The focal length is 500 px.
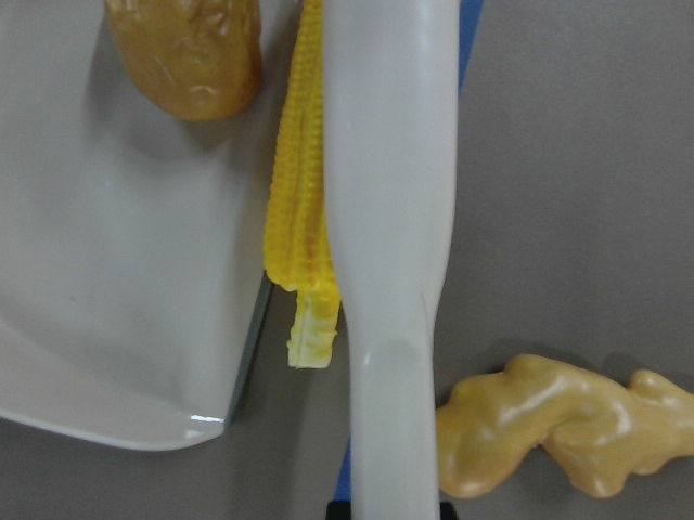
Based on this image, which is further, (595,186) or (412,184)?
(595,186)

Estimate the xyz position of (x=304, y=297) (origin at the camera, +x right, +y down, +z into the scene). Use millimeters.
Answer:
(-15, 13, 172)

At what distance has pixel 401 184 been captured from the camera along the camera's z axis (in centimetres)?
11.7

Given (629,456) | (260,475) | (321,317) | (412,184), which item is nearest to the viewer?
(412,184)

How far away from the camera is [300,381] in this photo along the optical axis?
0.731ft

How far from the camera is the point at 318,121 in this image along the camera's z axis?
0.543 ft

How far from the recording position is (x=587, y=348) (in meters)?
0.225

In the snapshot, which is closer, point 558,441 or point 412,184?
point 412,184

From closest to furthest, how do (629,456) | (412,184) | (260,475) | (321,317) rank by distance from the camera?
(412,184)
(321,317)
(629,456)
(260,475)

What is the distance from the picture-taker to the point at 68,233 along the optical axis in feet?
0.727

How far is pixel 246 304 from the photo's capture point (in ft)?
0.730

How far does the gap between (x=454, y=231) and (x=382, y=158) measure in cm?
11.6

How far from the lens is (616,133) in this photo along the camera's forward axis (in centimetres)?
22.8

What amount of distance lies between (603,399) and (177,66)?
0.210m

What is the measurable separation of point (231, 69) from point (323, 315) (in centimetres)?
10.2

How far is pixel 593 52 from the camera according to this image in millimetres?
229

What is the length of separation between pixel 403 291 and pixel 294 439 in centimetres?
13.2

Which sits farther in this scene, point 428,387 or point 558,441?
point 558,441

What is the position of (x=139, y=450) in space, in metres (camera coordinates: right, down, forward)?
(-0.092, 0.084, 0.220)

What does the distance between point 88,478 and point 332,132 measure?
0.195m

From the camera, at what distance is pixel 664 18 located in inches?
9.07

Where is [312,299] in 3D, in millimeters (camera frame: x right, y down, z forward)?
(-12, 14, 170)

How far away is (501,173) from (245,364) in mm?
143
